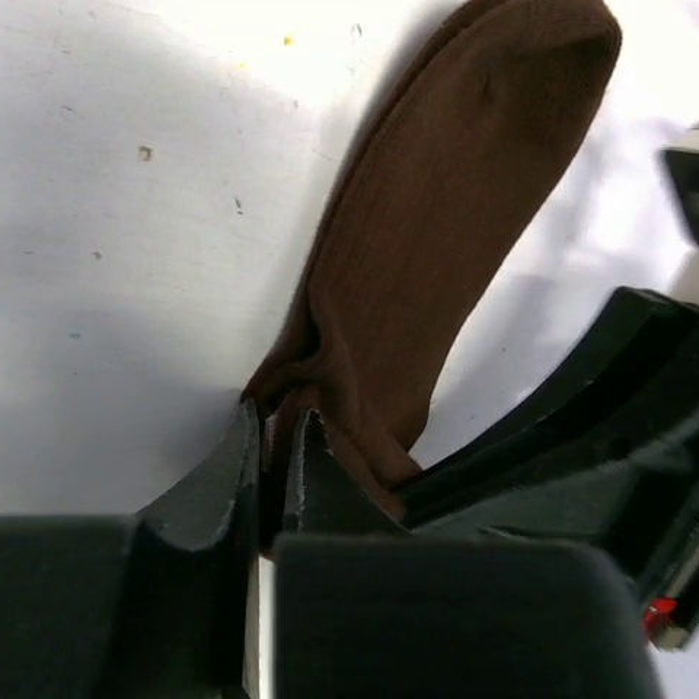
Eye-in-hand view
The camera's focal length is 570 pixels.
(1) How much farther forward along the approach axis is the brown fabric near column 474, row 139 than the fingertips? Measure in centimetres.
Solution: I'd say 8.2 centimetres.
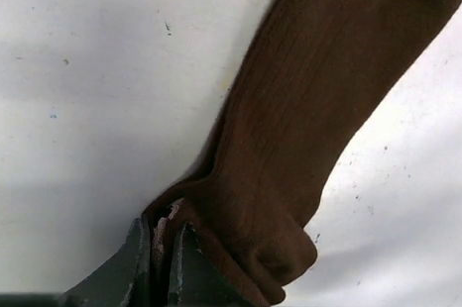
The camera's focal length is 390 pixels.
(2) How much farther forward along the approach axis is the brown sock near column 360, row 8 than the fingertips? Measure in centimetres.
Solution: I'd say 8.0 centimetres.
